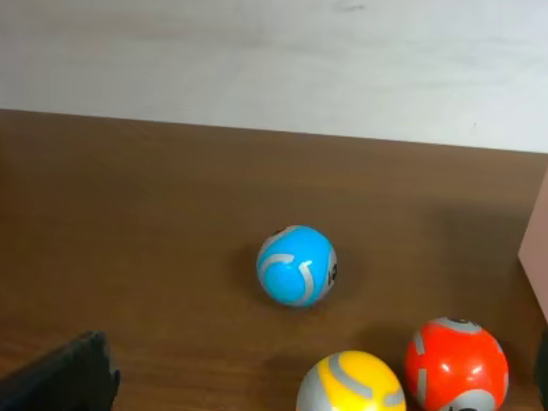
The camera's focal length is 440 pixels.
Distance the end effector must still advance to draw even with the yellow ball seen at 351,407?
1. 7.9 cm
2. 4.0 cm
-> 1.
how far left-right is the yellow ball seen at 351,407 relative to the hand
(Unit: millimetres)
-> right by 11 mm
